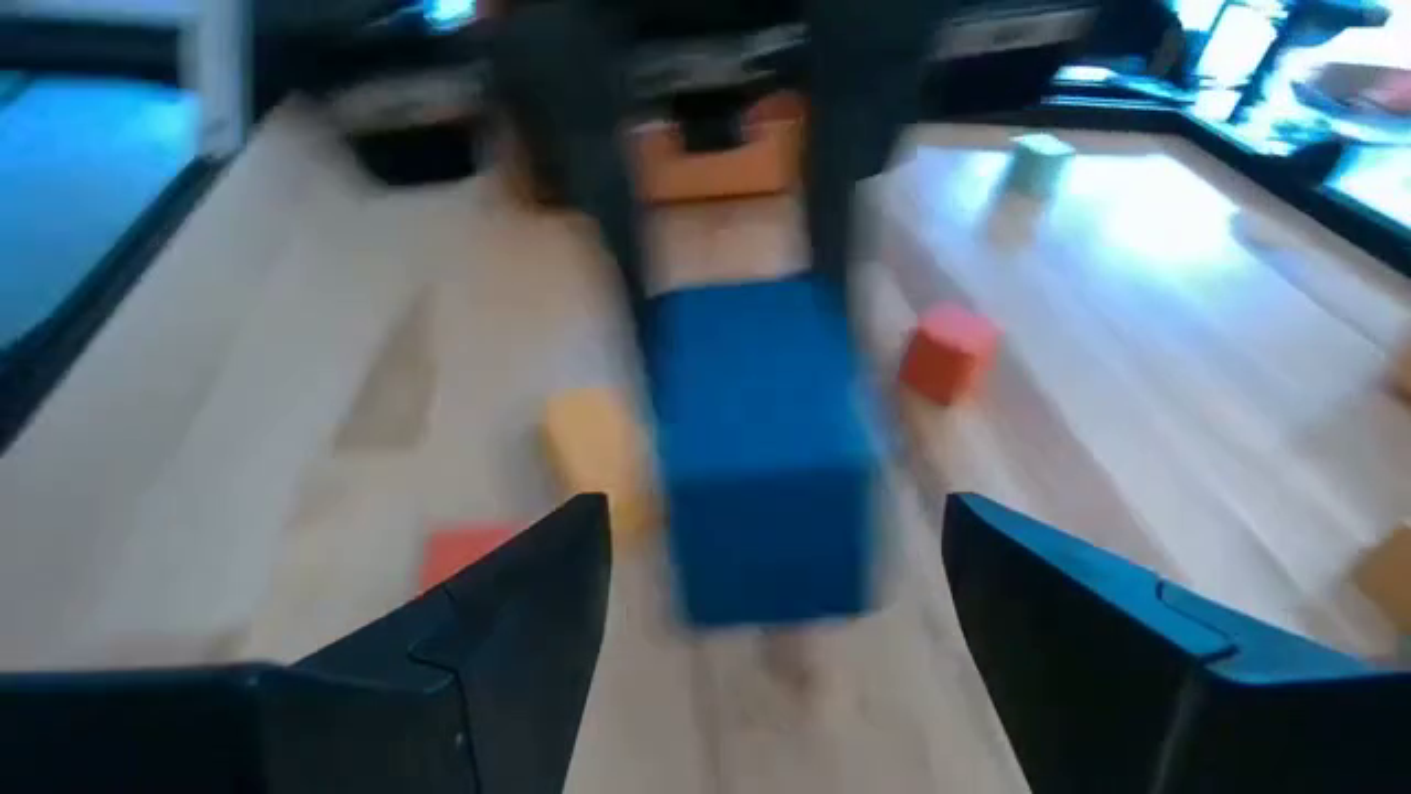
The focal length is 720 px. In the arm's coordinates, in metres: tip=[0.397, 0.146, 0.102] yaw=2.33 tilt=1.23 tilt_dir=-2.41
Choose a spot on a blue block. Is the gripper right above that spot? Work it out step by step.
Blue block: pixel (766, 455)
Spot straight below the gripper: (788, 522)
Offset right in the image ≈ -0.007 m
Offset up in the image ≈ -0.009 m, ignoring height (the point only appears above the landing spot because of the viewpoint)
Image right, in the arm's axes = (cos(yaw), sin(yaw)) = (cos(2.33), sin(2.33)) = (-0.688, 0.725)
Image up, in the arm's axes = (-sin(yaw), cos(yaw)) = (-0.725, -0.688)
Move = offset right × image right + offset up × image up = -0.007 × (-0.688, 0.725) + (-0.009) × (-0.725, -0.688) = (0.011, 0.001) m
Target = tip + move = (0.397, 0.146) + (0.011, 0.001) = (0.408, 0.147) m
Length of the move = √(0.011² + 0.001²) = 0.011 m
Lined up (within 0.02 m)? 0.011 < 0.02, so yes
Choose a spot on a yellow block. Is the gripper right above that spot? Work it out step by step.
Yellow block: pixel (596, 440)
Spot straight below the gripper: (788, 522)
Offset right in the image ≈ -0.046 m
Offset up in the image ≈ 0.113 m
Image right, in the arm's axes = (cos(yaw), sin(yaw)) = (cos(2.33), sin(2.33)) = (-0.688, 0.725)
Image up, in the arm's axes = (-sin(yaw), cos(yaw)) = (-0.725, -0.688)
Move = offset right × image right + offset up × image up = -0.046 × (-0.688, 0.725) + 0.113 × (-0.725, -0.688) = (-0.050, -0.111) m
Target = tip + move = (0.397, 0.146) + (-0.050, -0.111) = (0.347, 0.035) m
Length of the move = √((-0.050)² + (-0.111)²) = 0.122 m
Lined up (within 0.02 m)? 0.122 ≥ 0.02, so no
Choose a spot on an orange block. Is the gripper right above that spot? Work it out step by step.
Orange block: pixel (953, 345)
Spot straight below the gripper: (788, 522)
Offset right in the image ≈ 0.094 m
Offset up in the image ≈ 0.170 m
Image right, in the arm's axes = (cos(yaw), sin(yaw)) = (cos(2.33), sin(2.33)) = (-0.688, 0.725)
Image up, in the arm's axes = (-sin(yaw), cos(yaw)) = (-0.725, -0.688)
Move = offset right × image right + offset up × image up = 0.094 × (-0.688, 0.725) + 0.170 × (-0.725, -0.688) = (-0.188, -0.049) m
Target = tip + move = (0.397, 0.146) + (-0.188, -0.049) = (0.209, 0.097) m
Length of the move = √((-0.188)² + (-0.049)²) = 0.194 m
Lined up (within 0.02 m)? 0.194 ≥ 0.02, so no
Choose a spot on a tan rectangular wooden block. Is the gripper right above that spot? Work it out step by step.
Tan rectangular wooden block: pixel (1370, 574)
Spot straight below the gripper: (788, 522)
Offset right in the image ≈ 0.237 m
Offset up in the image ≈ 0.085 m, ignoring height (the point only appears below the landing spot because of the viewpoint)
Image right, in the arm's axes = (cos(yaw), sin(yaw)) = (cos(2.33), sin(2.33)) = (-0.688, 0.725)
Image up, in the arm's axes = (-sin(yaw), cos(yaw)) = (-0.725, -0.688)
Move = offset right × image right + offset up × image up = 0.237 × (-0.688, 0.725) + 0.085 × (-0.725, -0.688) = (-0.225, 0.113) m
Target = tip + move = (0.397, 0.146) + (-0.225, 0.113) = (0.172, 0.259) m
Length of the move = √((-0.225)² + 0.113²) = 0.252 m
Lined up (within 0.02 m)? 0.252 ≥ 0.02, so no
